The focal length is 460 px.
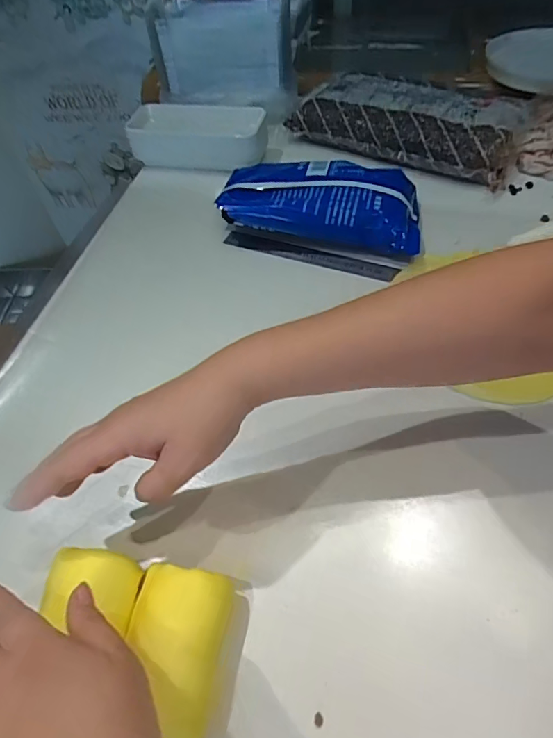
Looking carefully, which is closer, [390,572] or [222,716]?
[222,716]

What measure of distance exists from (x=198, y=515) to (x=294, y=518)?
0.267 feet

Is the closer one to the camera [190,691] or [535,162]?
[190,691]

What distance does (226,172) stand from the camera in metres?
0.67

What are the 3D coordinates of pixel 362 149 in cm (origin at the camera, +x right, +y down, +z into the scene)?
(12.4, -31.6, 66.0)

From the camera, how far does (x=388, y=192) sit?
54.0 centimetres

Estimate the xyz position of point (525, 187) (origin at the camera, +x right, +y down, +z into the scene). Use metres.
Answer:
(0.330, -0.240, 0.608)

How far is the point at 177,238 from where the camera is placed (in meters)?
0.61

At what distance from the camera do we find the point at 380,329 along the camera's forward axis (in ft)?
0.97

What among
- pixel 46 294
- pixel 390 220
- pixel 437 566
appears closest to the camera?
pixel 437 566

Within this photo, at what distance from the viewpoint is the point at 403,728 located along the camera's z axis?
0.30 metres

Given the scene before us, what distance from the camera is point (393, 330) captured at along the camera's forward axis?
0.29 metres

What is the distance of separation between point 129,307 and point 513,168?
542 millimetres

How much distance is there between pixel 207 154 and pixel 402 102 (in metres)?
0.29

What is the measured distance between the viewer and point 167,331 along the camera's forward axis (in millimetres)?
642

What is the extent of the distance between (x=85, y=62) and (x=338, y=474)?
115.4cm

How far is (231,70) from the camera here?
26.94 inches

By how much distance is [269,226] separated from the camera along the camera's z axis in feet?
1.83

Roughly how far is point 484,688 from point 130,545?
0.909 feet

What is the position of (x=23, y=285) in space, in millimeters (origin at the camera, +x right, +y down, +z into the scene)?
(-1004, -329, 1818)

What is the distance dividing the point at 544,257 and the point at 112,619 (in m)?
0.36

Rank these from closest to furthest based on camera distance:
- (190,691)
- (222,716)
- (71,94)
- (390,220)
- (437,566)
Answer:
(190,691), (222,716), (437,566), (390,220), (71,94)

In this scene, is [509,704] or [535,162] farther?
[535,162]
